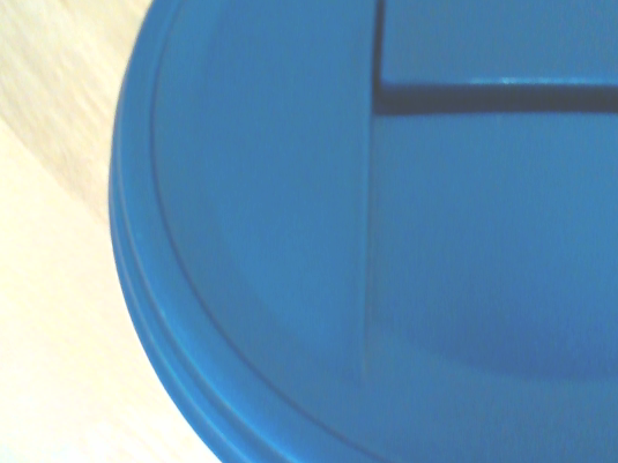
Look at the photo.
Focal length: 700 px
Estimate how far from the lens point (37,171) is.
30.7cm

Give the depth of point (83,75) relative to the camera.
30.1cm

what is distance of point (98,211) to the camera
31.6cm

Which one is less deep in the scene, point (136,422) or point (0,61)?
point (0,61)

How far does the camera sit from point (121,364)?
33.8cm

